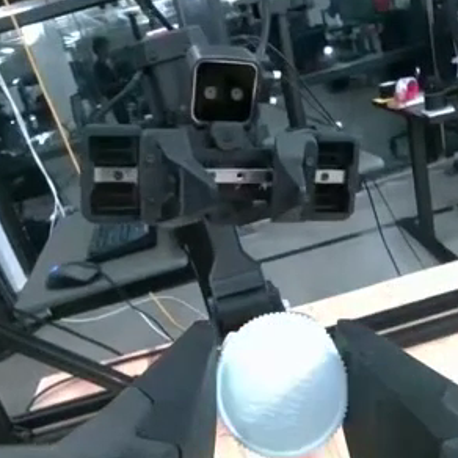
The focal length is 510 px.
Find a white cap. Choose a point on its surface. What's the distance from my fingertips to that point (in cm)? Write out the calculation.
Where the fingertips would meet: pixel (283, 343), depth ~ 10.9 cm
White cap: pixel (281, 372), depth ~ 9.6 cm
Forward = object depth - fingertip depth = 9.6 - 10.9 = -1.3 cm
Right of the fingertips ~ -0.2 cm
Down from the fingertips ~ 0.3 cm
Straight-line distance = sqrt(forward**2 + right**2 + down**2) = sqrt((-1.3)**2 + (-0.2)**2 + 0.3**2) = 1.3 cm
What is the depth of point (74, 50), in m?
3.560
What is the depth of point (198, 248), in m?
0.643
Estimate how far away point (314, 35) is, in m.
3.571
